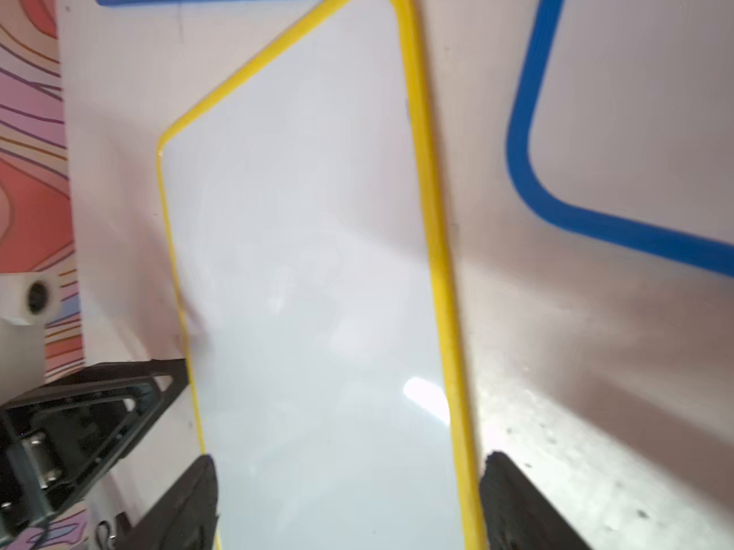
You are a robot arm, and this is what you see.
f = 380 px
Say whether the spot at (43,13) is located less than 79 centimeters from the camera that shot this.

yes

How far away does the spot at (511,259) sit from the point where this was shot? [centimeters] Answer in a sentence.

From the viewpoint of this photo, the spot at (511,259) is 11.5 centimeters away.

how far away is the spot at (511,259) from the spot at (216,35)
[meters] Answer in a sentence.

The real-world distance between the spot at (216,35) and the spot at (511,259) is approximately 0.185 meters.

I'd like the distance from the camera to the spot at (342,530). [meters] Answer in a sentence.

Measured from the camera, the spot at (342,530) is 0.188 meters away.

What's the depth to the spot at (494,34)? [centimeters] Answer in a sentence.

Looking through the camera, the spot at (494,34) is about 10.5 centimeters away.

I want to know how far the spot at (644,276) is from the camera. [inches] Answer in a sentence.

The range from the camera to the spot at (644,276) is 3.7 inches.

